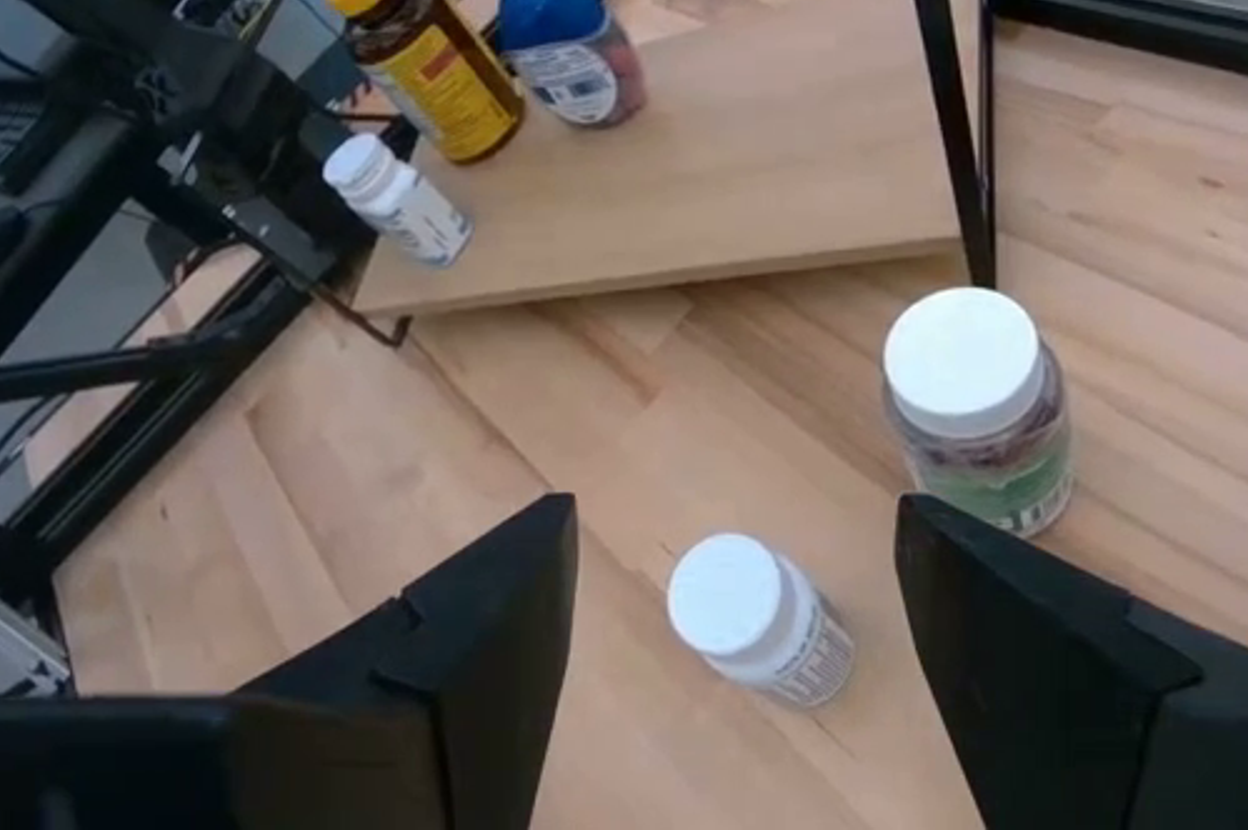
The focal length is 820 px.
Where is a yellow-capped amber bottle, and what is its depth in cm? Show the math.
Pixel: (428, 58)
Opposite edges: (380, 86), (461, 19)
Apparent size = √((461 - 380)² + (86 - 19)²) = 105 px
Real size ≈ 6.6 cm
Depth = focal length · real size / apparent size = 820 · 6.6 / 105 = 51.5 cm
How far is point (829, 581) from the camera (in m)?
0.370
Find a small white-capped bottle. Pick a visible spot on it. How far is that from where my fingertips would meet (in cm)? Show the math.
Where the fingertips would meet: pixel (748, 524), depth ≈ 10.9 cm
Small white-capped bottle: pixel (751, 613), depth ≈ 28.0 cm
Ahead = object depth - fingertip depth = 28.0 - 10.9 = 17.1 cm
Right of the fingertips ≈ 1.8 cm
Down from the fingertips ≈ 6.0 cm
Total distance = √(ahead² + right² + down²) = √(17.1² + 1.8² + 6.0²) = 18.2 cm
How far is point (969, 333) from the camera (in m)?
0.271
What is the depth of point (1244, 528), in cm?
31.0
